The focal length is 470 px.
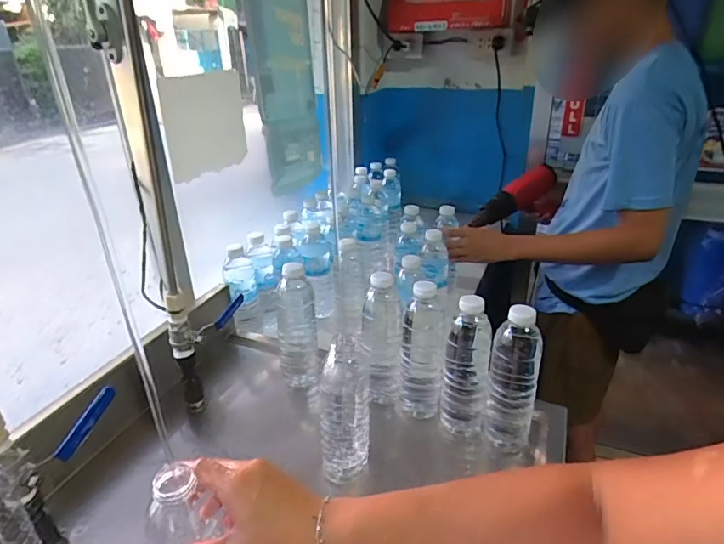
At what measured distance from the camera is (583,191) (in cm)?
94.8

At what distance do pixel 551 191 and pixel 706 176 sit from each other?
37.2 cm

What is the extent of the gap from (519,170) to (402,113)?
40.6 centimetres

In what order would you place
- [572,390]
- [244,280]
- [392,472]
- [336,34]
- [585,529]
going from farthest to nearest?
[336,34]
[572,390]
[244,280]
[392,472]
[585,529]

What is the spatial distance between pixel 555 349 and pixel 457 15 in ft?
2.843

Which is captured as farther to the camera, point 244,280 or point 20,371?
point 244,280

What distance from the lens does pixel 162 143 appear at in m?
0.749

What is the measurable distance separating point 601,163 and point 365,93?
2.255ft

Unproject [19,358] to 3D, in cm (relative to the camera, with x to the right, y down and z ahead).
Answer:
(-47.1, 11.9, 65.2)

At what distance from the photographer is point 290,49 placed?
1.006 metres

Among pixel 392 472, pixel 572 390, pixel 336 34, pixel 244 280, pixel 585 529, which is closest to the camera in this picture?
pixel 585 529

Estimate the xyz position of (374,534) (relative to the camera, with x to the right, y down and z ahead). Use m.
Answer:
(0.009, 0.202, 0.366)

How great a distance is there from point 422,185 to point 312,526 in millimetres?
1306

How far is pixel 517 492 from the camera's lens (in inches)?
14.58

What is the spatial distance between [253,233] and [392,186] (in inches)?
20.69

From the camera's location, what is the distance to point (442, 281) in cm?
93.4

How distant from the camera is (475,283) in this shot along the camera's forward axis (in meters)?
1.175

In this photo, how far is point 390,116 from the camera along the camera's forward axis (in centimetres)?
140.0

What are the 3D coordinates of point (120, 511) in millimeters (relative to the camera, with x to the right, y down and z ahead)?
(-304, 300, 596)

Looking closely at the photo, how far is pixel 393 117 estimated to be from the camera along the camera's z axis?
139.7cm

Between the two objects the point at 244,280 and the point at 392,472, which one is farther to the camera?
the point at 244,280

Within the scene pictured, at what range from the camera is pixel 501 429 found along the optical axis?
0.650 m

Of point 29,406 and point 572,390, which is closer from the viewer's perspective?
point 29,406
